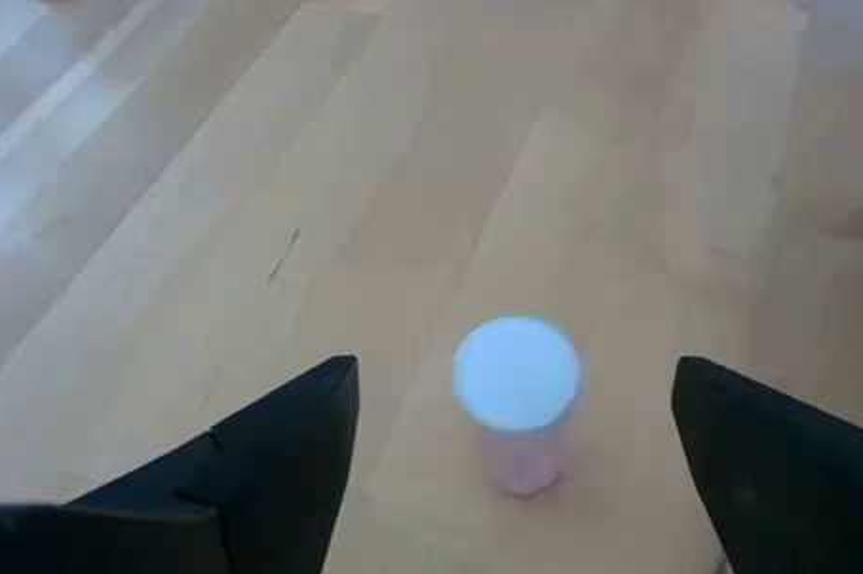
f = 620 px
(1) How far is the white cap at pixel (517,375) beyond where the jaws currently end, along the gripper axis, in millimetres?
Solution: 19 millimetres more.
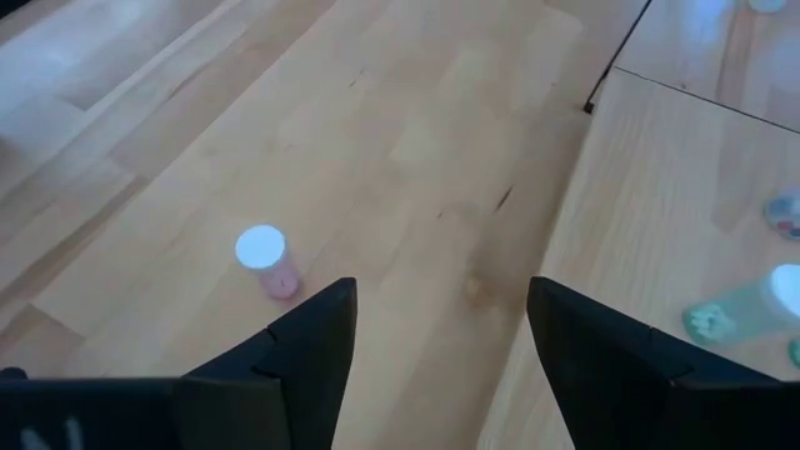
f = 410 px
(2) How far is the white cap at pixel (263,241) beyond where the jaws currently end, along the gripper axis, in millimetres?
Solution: 111 millimetres more.
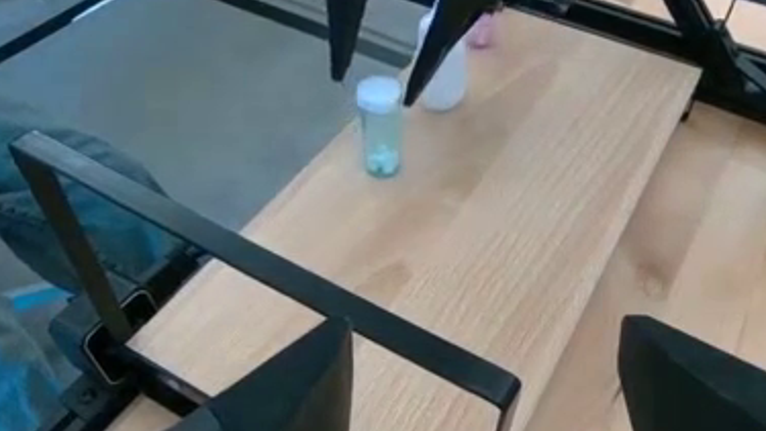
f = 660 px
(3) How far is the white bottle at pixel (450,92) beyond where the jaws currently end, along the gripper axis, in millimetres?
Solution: 376 millimetres more.
